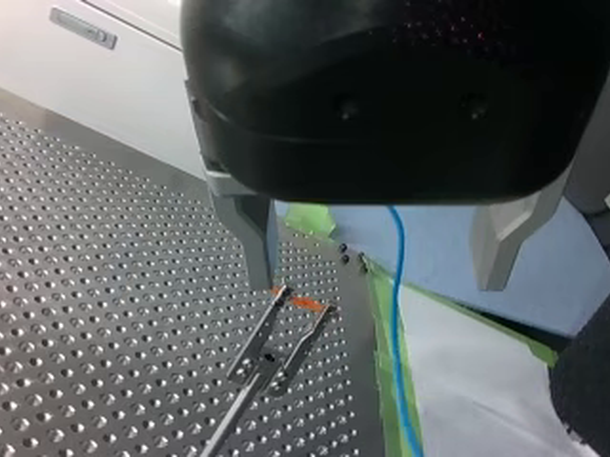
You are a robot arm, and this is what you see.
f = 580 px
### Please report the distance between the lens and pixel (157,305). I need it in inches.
19.2

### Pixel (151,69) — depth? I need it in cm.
114.0

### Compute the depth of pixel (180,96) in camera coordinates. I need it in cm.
116.5

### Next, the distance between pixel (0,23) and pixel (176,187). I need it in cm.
64.7

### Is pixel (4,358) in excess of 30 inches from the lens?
no

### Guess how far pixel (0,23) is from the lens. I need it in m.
1.088

